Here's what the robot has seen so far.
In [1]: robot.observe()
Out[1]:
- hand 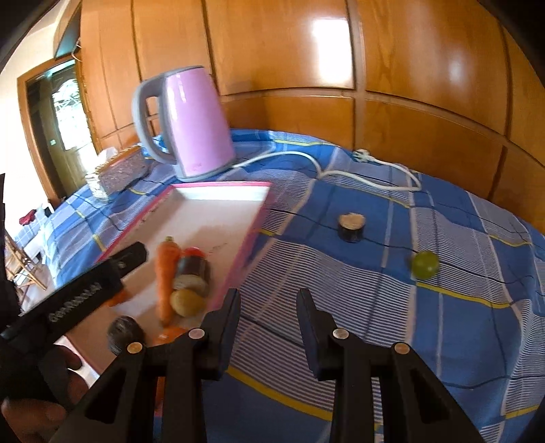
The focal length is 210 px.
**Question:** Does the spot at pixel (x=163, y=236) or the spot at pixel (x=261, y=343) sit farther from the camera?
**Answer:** spot at pixel (x=163, y=236)

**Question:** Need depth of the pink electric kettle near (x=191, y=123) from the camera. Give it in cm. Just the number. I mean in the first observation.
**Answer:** 33.7

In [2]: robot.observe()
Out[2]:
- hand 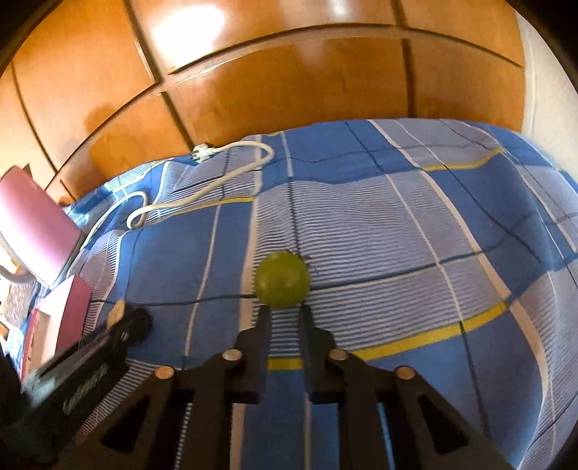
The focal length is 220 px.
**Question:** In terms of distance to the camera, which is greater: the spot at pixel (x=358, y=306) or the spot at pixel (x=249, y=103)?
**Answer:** spot at pixel (x=249, y=103)

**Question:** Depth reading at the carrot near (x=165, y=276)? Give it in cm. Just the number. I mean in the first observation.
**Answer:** 18.6

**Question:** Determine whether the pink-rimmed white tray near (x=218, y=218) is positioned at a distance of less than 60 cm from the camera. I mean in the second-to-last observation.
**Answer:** Yes.

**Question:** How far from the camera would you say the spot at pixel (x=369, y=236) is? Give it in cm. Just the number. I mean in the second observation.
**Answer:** 15.2

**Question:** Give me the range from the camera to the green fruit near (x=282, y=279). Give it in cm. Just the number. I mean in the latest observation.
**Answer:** 12.0

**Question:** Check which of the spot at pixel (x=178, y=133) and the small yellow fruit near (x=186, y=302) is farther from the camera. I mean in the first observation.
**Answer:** spot at pixel (x=178, y=133)

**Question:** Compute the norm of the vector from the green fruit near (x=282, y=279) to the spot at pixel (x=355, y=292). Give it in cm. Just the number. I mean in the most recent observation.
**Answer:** 4.6

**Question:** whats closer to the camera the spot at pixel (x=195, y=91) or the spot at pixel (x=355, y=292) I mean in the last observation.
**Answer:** spot at pixel (x=355, y=292)

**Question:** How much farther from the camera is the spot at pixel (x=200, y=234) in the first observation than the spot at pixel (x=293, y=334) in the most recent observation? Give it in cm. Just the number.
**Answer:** 14.7

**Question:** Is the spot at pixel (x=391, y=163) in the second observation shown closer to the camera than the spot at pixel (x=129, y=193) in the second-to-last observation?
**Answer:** Yes.

